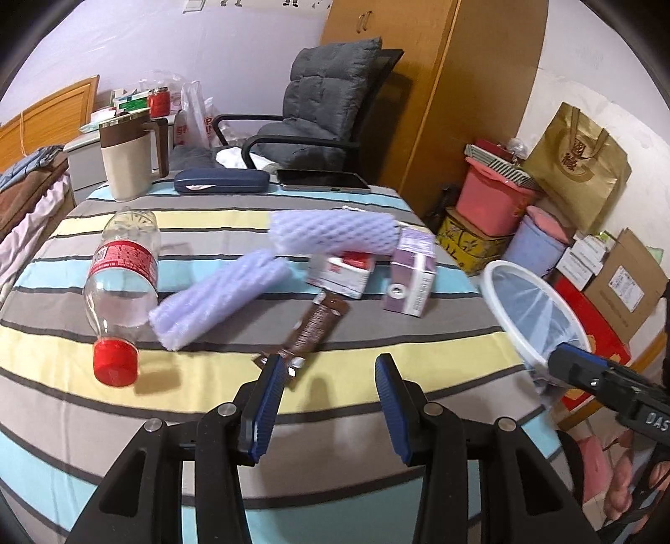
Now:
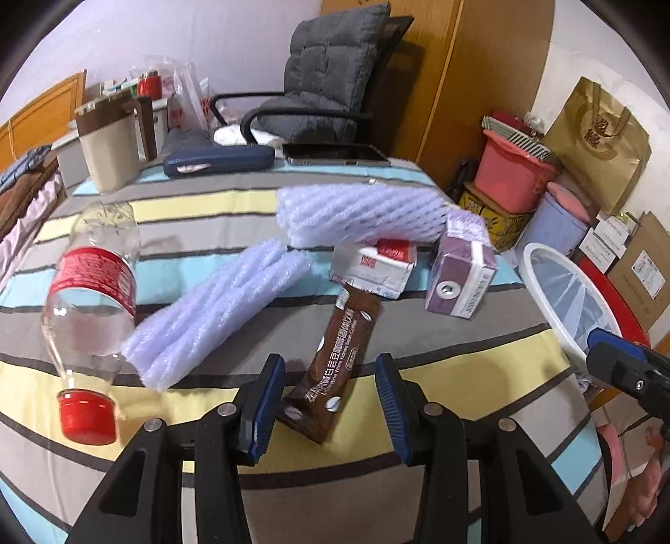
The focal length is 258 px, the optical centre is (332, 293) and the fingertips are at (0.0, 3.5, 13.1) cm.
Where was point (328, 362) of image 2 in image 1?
[299, 337]
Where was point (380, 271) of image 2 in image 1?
[344, 276]
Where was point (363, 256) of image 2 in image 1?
[331, 264]
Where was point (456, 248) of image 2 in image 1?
[403, 258]
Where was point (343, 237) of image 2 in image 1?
[314, 248]
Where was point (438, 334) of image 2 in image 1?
[391, 326]
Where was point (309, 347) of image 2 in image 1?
[286, 327]
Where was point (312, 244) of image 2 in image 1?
[292, 252]
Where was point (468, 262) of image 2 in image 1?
[411, 268]
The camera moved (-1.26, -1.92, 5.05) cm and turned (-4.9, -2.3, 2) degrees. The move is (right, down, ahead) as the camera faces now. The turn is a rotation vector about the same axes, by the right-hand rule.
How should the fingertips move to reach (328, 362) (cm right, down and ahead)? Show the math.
Match in image 1: (299, 337)
Lens distortion: small
Without the rotation = (299, 337) rotated by (4.9, 2.3, -2) degrees = (311, 315)
Disparity in y = 315 − 362 = -47 px
Pixels from centre = 315 − 293 = 22 px
Depth = (focal length × move down − pixels from centre × move ahead) ÷ disparity = (258 × (-1.92) − 22 × 5.05) ÷ (-47) = (-495.36 − 111.1) ÷ (-47) = -606.46 ÷ (-47) = 12.9 cm
Right of the camera = (x − centre x) × depth ÷ focal length = (328 − 332) × 12.9 ÷ 258 = -0.2 cm
Down from the camera = (y − centre y) × depth ÷ focal length = (362 − 293) × 12.9 ÷ 258 = 3.5 cm
Offset = (right, down, depth) − fingertips = (-0.2, 3.5, 12.9) − (0.0, 3.5, 13.1) = (-0.2, 0.0, -0.2) cm
Is that point where the fingertips would close? yes
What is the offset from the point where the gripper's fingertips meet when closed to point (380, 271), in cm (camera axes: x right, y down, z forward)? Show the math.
Match in image 1: (344, 276)
Lens distortion: small
Without the rotation = (344, 276) rotated by (4.9, 2.3, -2) degrees = (354, 253)
Disparity in x = 354 − 380 = -26 px
Pixels from centre = 354 − 332 = 22 px
Depth = (focal length × move right − pixels from centre × move ahead) ÷ disparity = (258 × (-1.26) − 22 × 5.05) ÷ (-26) = (-325.08 − 111.1) ÷ (-26) = -436.18 ÷ (-26) = 16.8 cm
Right of the camera = (x − centre x) × depth ÷ focal length = (380 − 332) × 16.8 ÷ 258 = 3.1 cm
Down from the camera = (y − centre y) × depth ÷ focal length = (271 − 293) × 16.8 ÷ 258 = -1.4 cm
Offset = (right, down, depth) − fingertips = (3.1, -1.4, 16.8) − (0.0, 3.5, 13.1) = (3.1, -4.9, 3.7) cm
Is that point where the fingertips would close? no
